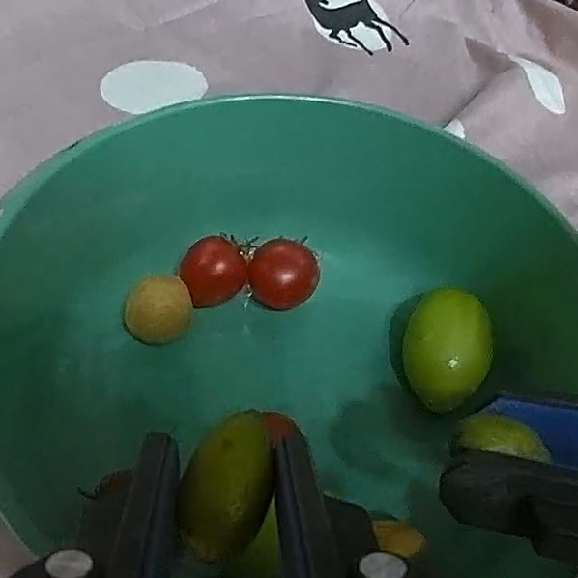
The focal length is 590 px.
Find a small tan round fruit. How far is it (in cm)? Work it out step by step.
Location: (155, 307)
Edge pixels: (123, 309), (194, 309)
Size in pixels = 194 - 123 = 71 px
Physical size ≈ 2.8 cm
Distance from the camera = focal length * physical size / size in pixels = 590 * 2.8 / 71 = 23.3 cm
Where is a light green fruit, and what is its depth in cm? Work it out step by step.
Location: (447, 347)
Edge pixels: (444, 287), (444, 414)
Size in pixels = 414 - 287 = 127 px
Physical size ≈ 5.0 cm
Distance from the camera = focal length * physical size / size in pixels = 590 * 5.0 / 127 = 23.2 cm
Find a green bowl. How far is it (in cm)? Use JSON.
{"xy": [76, 214], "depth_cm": 21.0}
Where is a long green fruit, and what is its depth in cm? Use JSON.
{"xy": [225, 485], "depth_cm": 10.9}
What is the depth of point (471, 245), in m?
0.23
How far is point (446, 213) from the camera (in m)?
0.24
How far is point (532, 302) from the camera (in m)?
0.21
